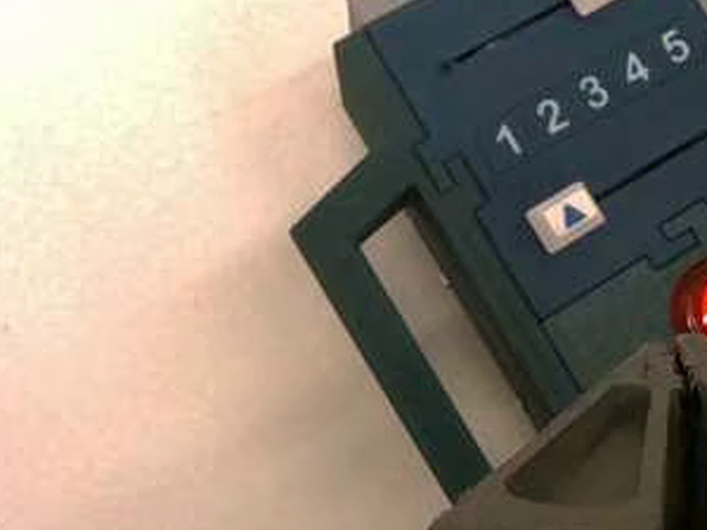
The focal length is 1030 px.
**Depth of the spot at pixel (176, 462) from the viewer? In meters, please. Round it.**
0.38 m

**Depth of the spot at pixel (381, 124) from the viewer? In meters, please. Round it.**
0.30 m

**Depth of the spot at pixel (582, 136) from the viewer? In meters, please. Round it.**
0.29 m

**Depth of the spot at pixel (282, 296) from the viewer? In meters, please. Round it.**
0.38 m

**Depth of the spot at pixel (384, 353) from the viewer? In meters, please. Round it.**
0.30 m

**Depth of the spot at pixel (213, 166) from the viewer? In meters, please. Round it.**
0.38 m

